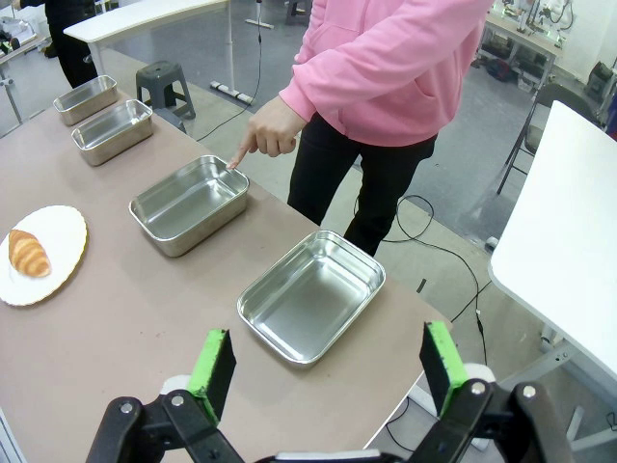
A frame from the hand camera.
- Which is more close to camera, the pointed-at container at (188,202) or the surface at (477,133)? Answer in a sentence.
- Of the pointed-at container at (188,202) and the surface at (477,133), the lower depth value goes to the pointed-at container at (188,202).
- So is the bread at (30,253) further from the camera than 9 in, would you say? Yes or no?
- Yes
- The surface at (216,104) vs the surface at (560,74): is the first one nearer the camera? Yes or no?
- Yes
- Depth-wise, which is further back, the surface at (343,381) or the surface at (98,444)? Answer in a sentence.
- Of the surface at (343,381) and the surface at (98,444), the one with the larger depth is the surface at (343,381).
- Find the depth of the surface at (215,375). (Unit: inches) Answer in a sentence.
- Measured from the camera, the surface at (215,375) is 4.4 in away.
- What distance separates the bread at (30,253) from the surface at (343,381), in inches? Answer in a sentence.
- Between the bread at (30,253) and the surface at (343,381), the distance is 21.5 in.
